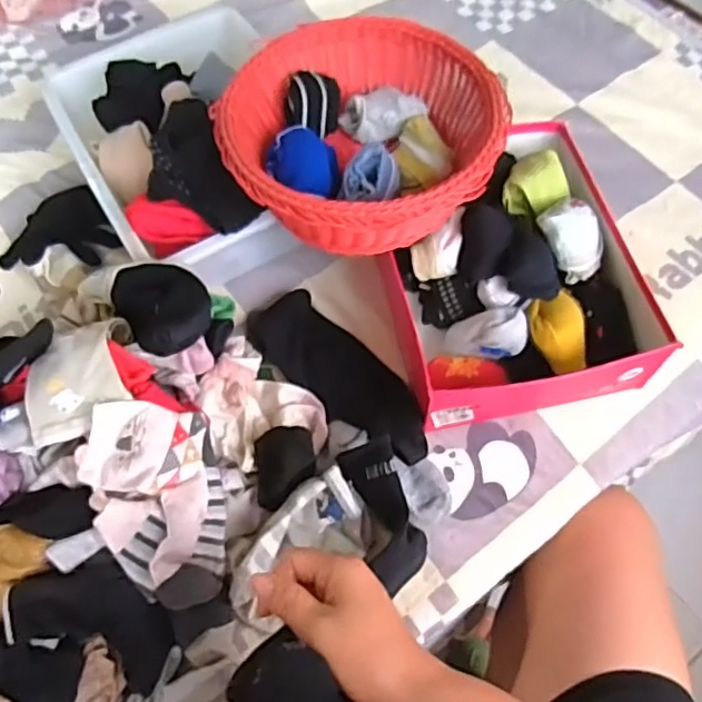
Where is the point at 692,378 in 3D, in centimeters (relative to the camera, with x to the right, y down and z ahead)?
(37.0, 3.0, 69.1)

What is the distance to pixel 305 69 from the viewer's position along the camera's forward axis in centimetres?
68.9

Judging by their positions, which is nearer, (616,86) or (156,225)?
(156,225)

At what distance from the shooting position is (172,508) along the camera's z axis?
542 millimetres

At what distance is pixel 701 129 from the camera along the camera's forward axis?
0.86 meters

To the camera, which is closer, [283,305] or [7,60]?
[283,305]

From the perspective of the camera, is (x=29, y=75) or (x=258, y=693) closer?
(x=258, y=693)

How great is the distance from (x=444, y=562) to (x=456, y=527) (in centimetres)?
3.4

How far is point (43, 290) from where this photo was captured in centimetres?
75.3

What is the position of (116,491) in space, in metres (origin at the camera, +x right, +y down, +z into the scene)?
(-0.200, 0.119, 0.546)

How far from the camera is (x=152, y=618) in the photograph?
0.55m

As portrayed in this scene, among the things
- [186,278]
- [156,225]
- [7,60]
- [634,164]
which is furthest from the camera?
[7,60]

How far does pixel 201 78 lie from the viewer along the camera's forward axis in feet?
2.53

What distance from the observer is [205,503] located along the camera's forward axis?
55.4 cm

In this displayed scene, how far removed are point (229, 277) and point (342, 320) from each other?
0.14 metres

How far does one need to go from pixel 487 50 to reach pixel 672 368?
548 mm

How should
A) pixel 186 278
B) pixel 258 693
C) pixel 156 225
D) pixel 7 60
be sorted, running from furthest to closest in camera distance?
pixel 7 60
pixel 156 225
pixel 186 278
pixel 258 693

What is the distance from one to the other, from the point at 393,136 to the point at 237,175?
0.20m

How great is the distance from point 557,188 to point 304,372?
13.59 inches

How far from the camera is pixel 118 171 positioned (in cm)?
73.0

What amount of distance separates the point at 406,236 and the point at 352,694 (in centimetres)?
40.7

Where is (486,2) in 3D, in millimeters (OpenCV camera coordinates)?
(217, -558, 987)

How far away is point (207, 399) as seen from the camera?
62.9cm
